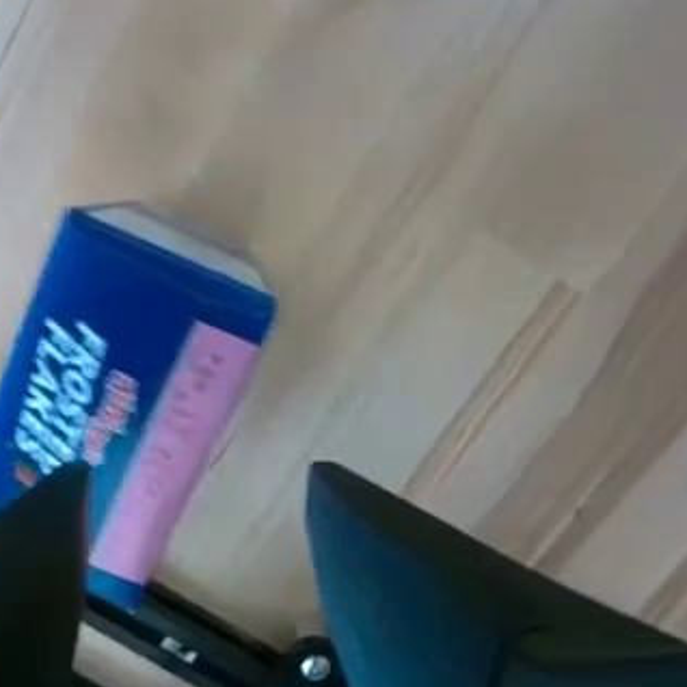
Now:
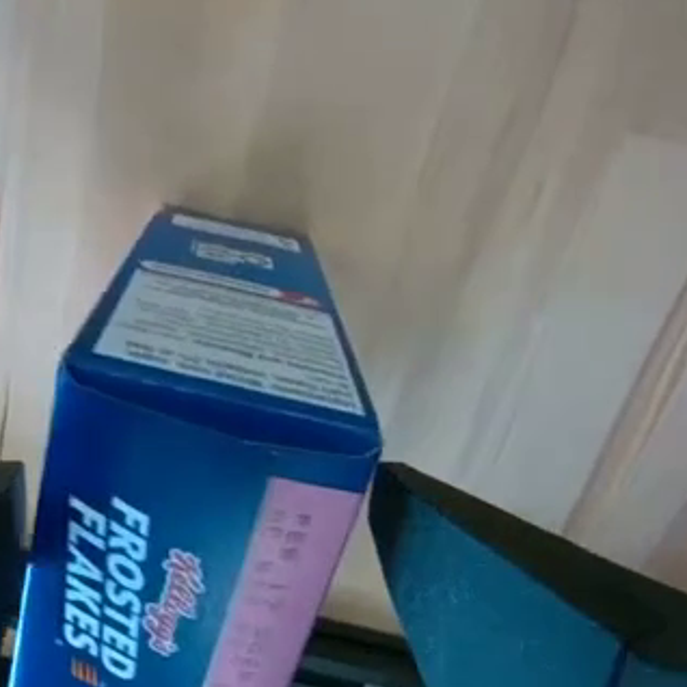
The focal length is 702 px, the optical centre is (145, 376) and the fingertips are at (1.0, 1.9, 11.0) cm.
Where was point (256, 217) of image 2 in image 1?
[200, 232]
